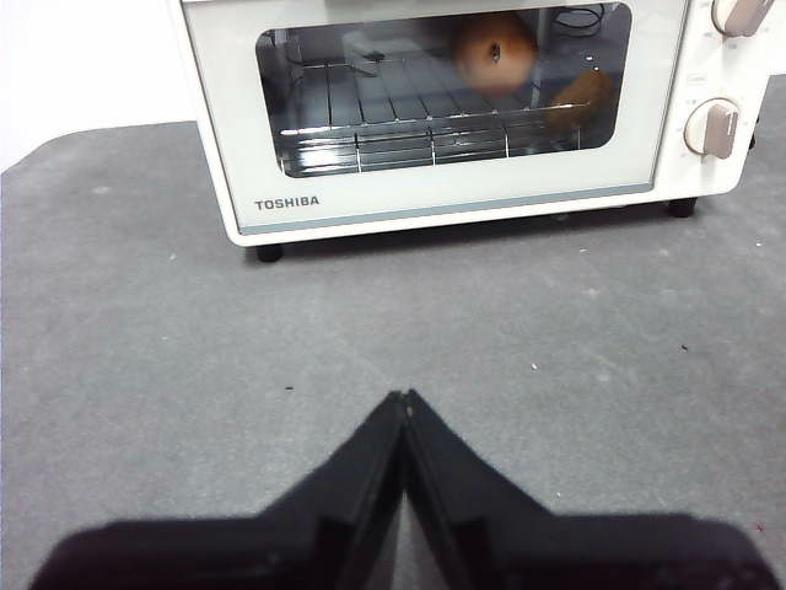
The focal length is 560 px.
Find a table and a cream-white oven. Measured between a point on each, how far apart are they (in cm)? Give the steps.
Table: at (149, 332), depth ≈ 35.0 cm
Cream-white oven: at (467, 184), depth ≈ 38.1 cm
Difference across the image ≈ 22.5 cm
Depth difference = 38.1 − 35.0 = 3.1 cm
Distance = √(difference across the image² + depth difference²) = √(22.5² + 3.1²) = 22.7 cm
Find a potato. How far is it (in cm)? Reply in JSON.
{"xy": [495, 53], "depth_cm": 34.0}
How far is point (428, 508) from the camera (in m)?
0.090
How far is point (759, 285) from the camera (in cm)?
35.0
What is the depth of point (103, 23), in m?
0.658
